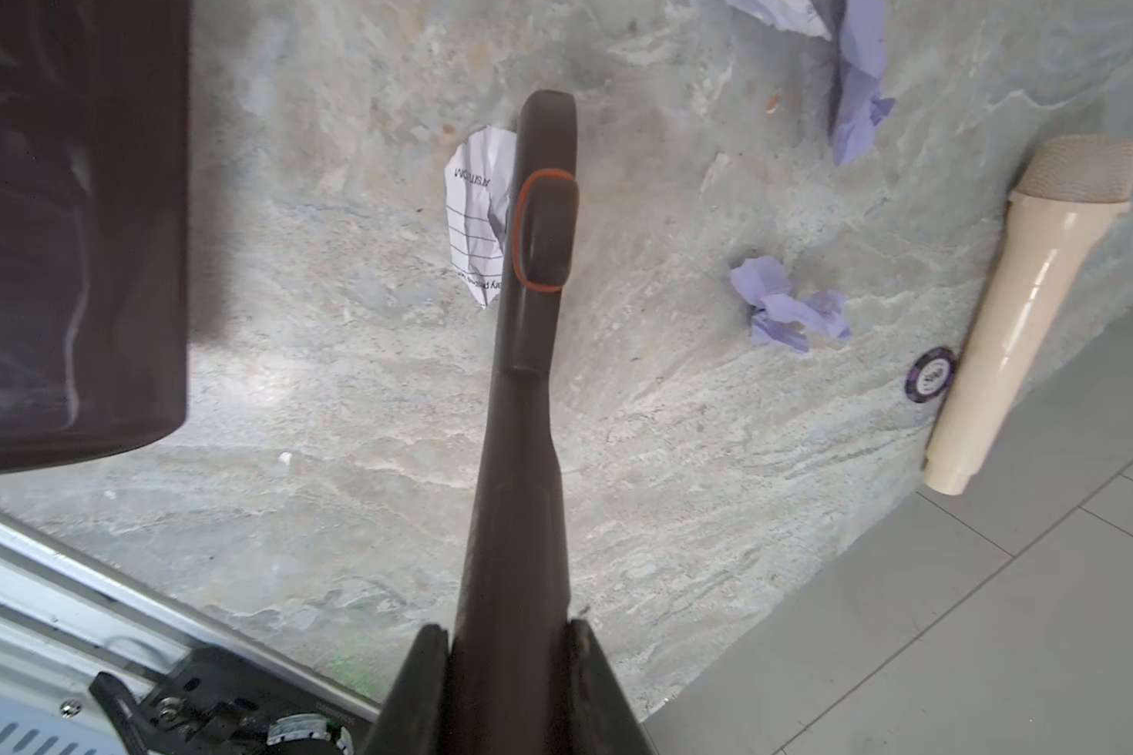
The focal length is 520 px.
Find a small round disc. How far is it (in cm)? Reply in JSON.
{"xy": [931, 374], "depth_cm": 36.8}
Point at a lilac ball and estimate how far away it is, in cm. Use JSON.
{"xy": [788, 304], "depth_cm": 27.2}
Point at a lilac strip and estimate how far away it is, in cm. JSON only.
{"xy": [858, 50], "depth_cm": 23.2}
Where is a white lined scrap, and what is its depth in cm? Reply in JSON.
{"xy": [476, 219], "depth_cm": 24.6}
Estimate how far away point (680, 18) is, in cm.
23.7
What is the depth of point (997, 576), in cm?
41.3
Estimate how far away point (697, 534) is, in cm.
37.3
